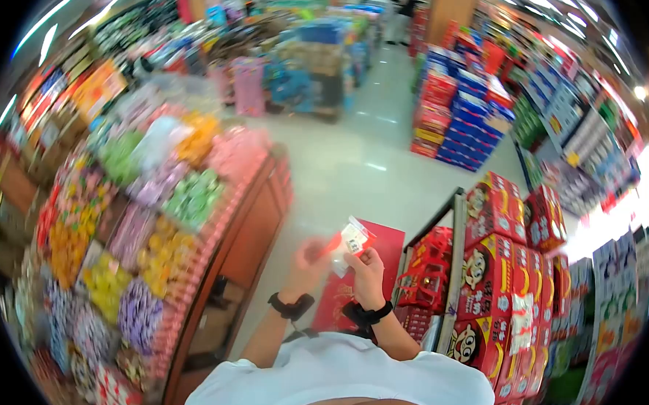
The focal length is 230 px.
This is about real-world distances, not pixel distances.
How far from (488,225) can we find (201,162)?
4.107ft

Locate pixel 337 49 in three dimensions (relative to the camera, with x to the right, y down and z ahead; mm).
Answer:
(109, -1347, 1638)

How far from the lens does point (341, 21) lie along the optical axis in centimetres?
165.0

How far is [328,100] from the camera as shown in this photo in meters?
1.960

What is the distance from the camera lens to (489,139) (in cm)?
159.1

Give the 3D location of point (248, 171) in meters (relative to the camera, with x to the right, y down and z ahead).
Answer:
(-0.358, -0.146, 1.016)

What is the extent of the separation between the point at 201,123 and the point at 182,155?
0.191 metres

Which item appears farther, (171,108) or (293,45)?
(293,45)

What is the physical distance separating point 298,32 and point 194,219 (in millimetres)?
1789

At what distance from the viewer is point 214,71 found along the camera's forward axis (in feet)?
6.619

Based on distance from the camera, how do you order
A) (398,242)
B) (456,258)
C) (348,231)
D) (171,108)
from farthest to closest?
(398,242)
(171,108)
(456,258)
(348,231)

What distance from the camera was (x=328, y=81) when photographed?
71.81 inches

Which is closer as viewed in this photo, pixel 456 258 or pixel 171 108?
pixel 456 258

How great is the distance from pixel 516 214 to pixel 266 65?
2.221m

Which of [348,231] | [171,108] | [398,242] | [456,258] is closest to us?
[348,231]

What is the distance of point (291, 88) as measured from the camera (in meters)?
1.926

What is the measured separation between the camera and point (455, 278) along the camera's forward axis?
711 millimetres

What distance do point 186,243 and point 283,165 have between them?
799 mm

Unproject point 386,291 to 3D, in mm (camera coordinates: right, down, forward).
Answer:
(434, 627, 1450)

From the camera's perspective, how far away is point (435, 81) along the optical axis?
165.6 cm

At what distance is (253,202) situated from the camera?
1118 mm

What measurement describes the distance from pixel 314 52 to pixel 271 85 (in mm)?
604

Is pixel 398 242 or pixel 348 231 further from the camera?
pixel 398 242
